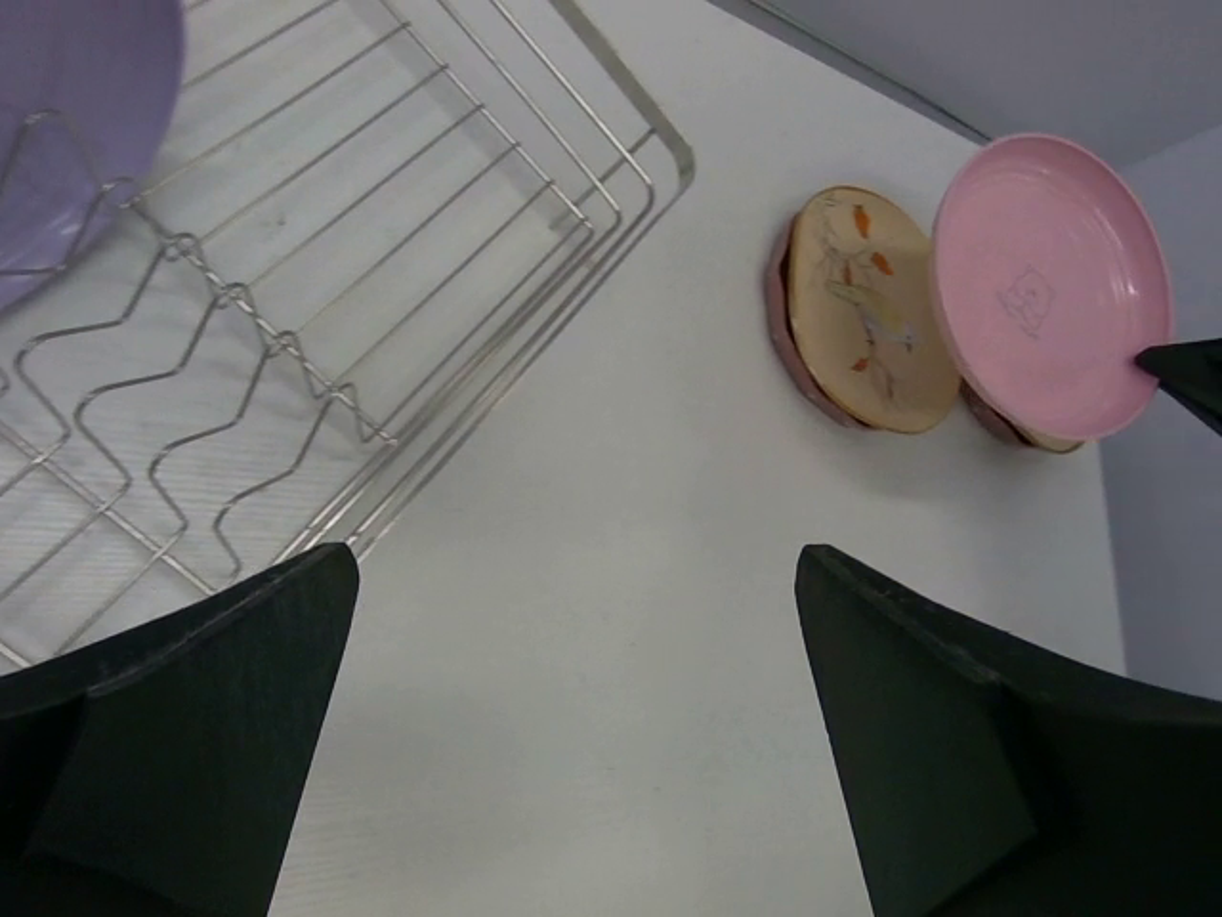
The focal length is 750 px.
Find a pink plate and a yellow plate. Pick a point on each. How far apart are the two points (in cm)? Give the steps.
Pink plate: pixel (1051, 268), depth ≈ 48.2 cm
Yellow plate: pixel (867, 339), depth ≈ 58.4 cm
Offset in the image plane ≈ 8.9 cm
Depth offset = 58.4 − 48.2 = 10.2 cm
Total distance = √(offset in the image plane² + depth offset²) = √(8.9² + 10.2²) = 13.5 cm
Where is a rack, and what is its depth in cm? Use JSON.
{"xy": [405, 186], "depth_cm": 42.8}
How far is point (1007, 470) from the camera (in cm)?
68.3
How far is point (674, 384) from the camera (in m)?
0.505
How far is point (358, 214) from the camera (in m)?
0.410
